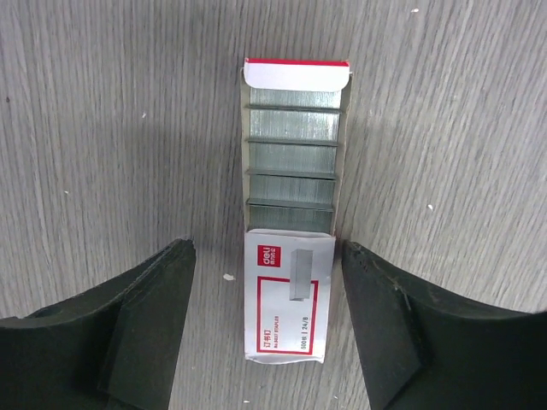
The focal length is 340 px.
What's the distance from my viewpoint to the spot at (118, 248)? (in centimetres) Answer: About 16.0 cm from the camera.
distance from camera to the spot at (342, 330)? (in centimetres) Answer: About 16.7 cm.
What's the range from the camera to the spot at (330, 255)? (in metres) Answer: 0.142 m or so.
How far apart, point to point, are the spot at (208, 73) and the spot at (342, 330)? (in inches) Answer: The distance is about 5.3 in.
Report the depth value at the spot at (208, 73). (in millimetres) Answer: Roughly 132 mm from the viewpoint.
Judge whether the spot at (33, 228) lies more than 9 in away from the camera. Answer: No.
